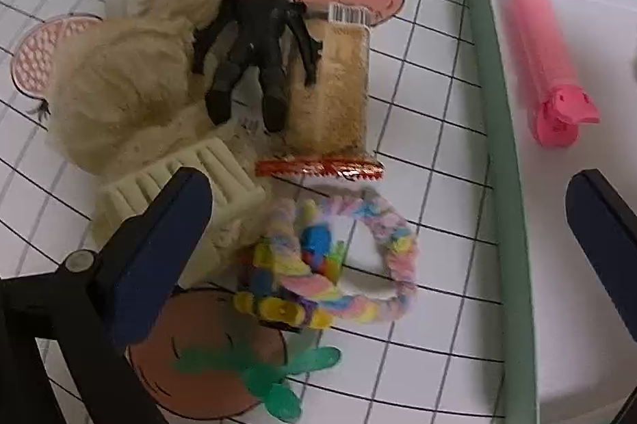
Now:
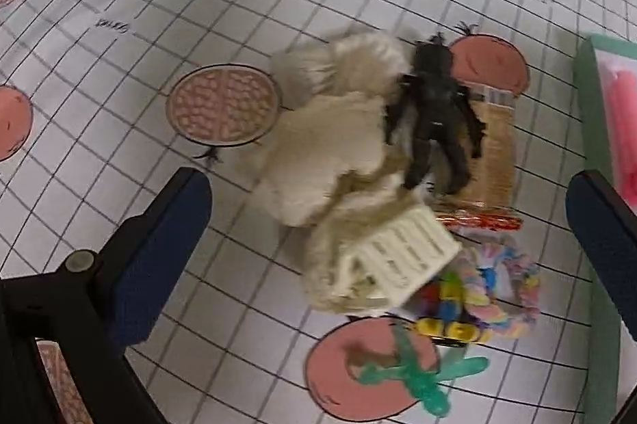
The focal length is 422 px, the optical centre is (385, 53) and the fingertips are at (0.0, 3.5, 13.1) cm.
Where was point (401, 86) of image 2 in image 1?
[217, 8]
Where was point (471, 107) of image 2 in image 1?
[306, 25]
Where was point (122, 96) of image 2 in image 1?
out of view
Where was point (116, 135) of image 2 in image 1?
out of view
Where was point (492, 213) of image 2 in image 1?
[338, 157]
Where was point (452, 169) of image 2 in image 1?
[263, 95]
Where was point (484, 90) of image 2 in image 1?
[328, 7]
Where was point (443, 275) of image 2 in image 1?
[257, 235]
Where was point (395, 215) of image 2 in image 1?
[178, 151]
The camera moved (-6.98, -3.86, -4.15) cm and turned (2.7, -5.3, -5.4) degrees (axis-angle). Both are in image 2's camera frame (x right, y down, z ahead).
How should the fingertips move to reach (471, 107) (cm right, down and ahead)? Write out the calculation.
In image 1: (306, 25)
Lens distortion: small
Corrected for the turn = (306, 25) rotated by (-2.7, 5.3, 5.4) degrees = (348, 40)
Parallax in x = 348 - 471 = -123 px
Pixels from centre = 348 - 385 = -37 px
Depth = (focal length · move right - pixels from centre · move ahead) / parallax = (422 · (-6.98) - (-37) · (-4.15)) / (-123) = (-2945.56 - 153.55) / (-123) = -3099.11 / (-123) = 25.2 cm
Right of the camera = (x - centre x) · depth / focal length = (471 - 385) · 25.2 / 422 = 5.1 cm
Down from the camera = (y - centre y) · depth / focal length = (107 - 53) · 25.2 / 422 = 3.2 cm
From the fingertips = (right, down, depth) - fingertips = (5.1, 3.2, 25.2) - (0.0, 3.5, 13.1) = (5.1, -0.3, 12.1) cm
Would closing now pinch that exact spot? no
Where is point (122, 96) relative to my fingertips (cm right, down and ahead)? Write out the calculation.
In image 1: out of view, so can't triangulate
Estimated depth ≈ 23.7 cm
Right of the camera ≈ -17.3 cm
Down from the camera ≈ 2.9 cm
From the fingertips = (right, down, depth) - fingertips = (-17.3, 2.9, 23.7) - (0.0, 3.5, 13.1) = (-17.3, -0.6, 10.6) cm
Would closing now pinch that exact spot? no
